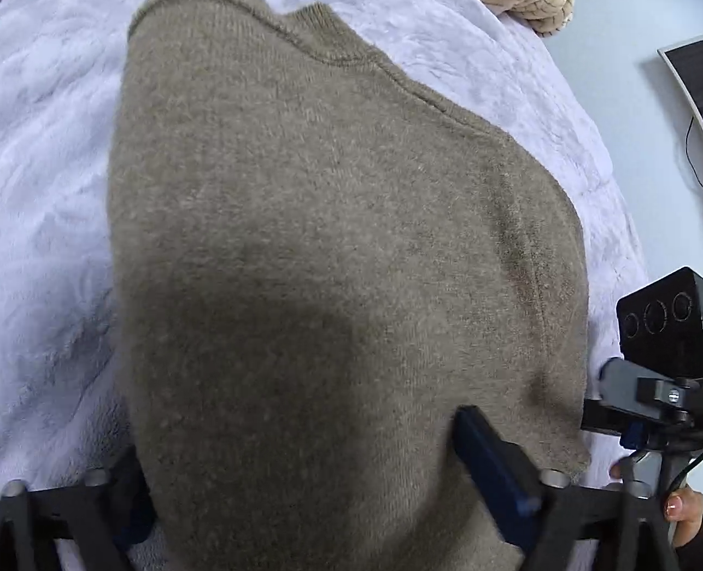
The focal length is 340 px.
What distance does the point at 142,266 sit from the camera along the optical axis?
0.068 m

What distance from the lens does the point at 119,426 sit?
8.0cm

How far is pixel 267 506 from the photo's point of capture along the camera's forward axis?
70mm

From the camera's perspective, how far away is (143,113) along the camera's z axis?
0.241 ft

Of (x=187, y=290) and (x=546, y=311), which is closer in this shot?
(x=187, y=290)

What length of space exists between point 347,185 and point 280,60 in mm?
55

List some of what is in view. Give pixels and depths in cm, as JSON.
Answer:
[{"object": "olive knit sweater", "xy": [322, 268], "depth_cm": 9.2}]

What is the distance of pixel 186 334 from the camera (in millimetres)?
70

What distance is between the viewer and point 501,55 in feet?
0.841

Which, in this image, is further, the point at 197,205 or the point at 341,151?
the point at 341,151

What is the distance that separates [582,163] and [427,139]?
0.851 ft

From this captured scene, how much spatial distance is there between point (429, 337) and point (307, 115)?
0.086 m

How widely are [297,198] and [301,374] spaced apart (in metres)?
0.049

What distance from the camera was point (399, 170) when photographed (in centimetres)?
12.5

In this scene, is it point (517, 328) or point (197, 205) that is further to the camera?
point (517, 328)

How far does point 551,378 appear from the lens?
0.165 m

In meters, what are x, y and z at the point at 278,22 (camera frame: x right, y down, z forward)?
(-0.026, -0.105, 0.101)

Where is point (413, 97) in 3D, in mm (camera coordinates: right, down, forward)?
(30, -88, 138)
